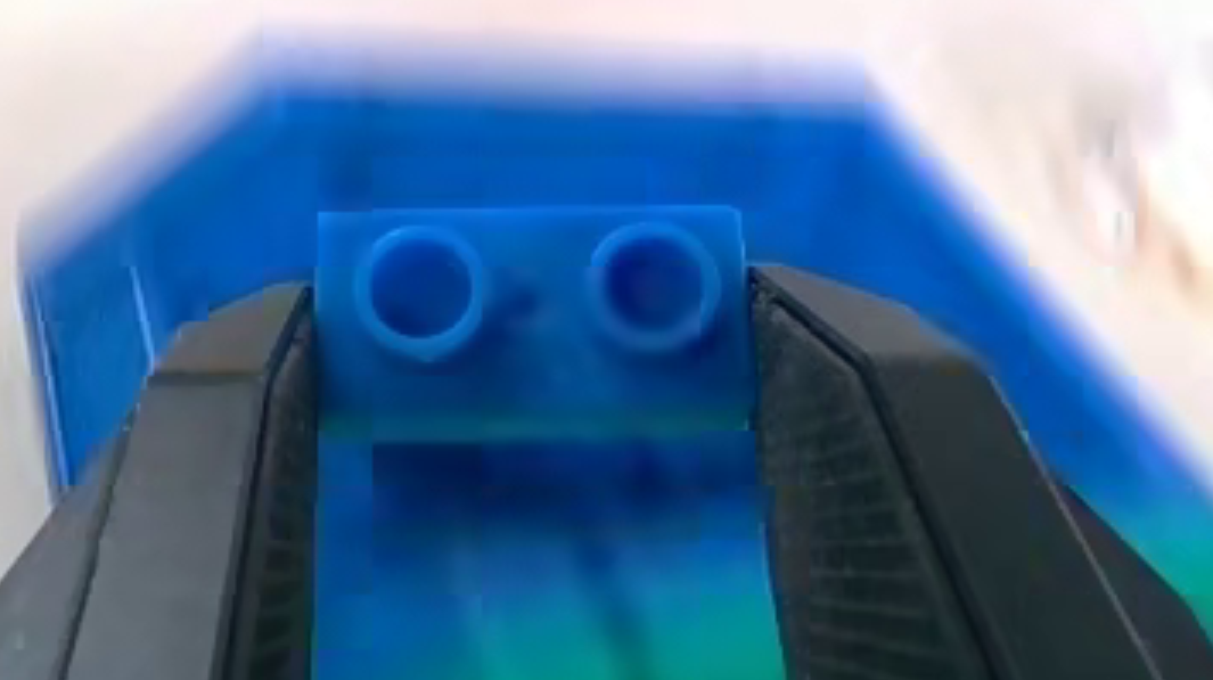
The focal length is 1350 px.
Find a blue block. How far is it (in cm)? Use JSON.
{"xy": [527, 292], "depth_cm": 9.9}
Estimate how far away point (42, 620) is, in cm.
6.5
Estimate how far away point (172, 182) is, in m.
0.22
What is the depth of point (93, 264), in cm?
21.6
